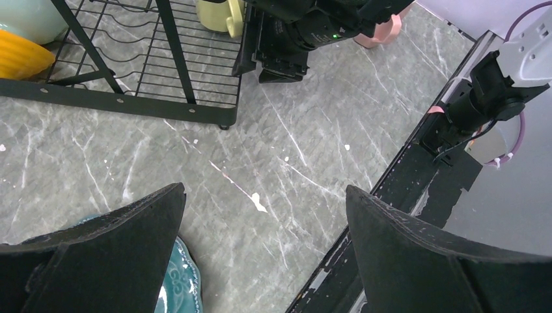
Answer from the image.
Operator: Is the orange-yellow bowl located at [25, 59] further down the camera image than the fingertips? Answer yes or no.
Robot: No
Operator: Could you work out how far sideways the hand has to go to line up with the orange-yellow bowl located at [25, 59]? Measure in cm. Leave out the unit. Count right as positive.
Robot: -31.9
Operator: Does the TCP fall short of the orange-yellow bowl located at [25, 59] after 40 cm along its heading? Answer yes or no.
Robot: No
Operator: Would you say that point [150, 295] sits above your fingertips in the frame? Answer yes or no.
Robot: No
